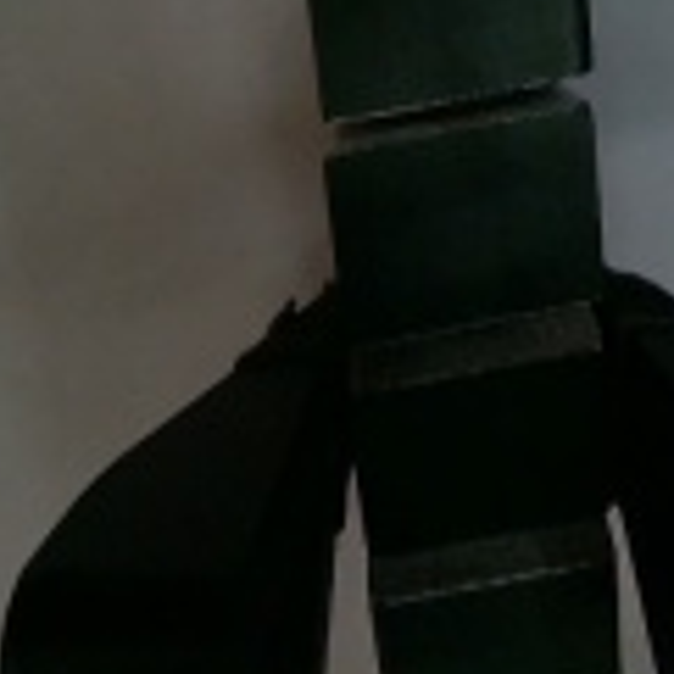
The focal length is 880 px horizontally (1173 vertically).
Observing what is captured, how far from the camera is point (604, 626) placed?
4.80 inches

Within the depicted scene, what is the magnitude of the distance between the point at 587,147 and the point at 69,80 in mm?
105

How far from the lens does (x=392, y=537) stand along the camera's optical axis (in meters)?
0.123

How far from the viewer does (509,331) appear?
4.59 inches

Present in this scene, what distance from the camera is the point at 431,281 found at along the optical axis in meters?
0.116

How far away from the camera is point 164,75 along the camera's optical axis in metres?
0.170

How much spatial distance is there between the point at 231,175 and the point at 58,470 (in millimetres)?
61

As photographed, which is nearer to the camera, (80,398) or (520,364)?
(520,364)

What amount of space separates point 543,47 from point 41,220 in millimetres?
111

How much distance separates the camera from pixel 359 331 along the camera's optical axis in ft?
0.392

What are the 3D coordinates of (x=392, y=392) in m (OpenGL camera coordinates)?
(0.007, -0.005, -0.117)

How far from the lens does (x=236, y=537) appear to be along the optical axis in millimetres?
81

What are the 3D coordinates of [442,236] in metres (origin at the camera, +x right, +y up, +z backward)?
(0.014, 0.010, -0.114)

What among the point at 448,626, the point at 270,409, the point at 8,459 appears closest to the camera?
the point at 270,409

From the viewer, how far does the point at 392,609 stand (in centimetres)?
12.4

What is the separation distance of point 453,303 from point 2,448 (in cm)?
11.6

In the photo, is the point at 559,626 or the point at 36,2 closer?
the point at 559,626

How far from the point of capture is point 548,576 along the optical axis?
120 mm

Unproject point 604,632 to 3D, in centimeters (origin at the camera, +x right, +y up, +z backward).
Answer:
(3.7, -3.1, -12.2)

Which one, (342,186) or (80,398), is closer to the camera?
(342,186)

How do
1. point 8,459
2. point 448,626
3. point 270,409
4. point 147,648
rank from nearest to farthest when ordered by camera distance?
point 147,648
point 270,409
point 448,626
point 8,459

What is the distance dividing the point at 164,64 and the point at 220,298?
37mm

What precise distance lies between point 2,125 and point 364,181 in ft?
0.303
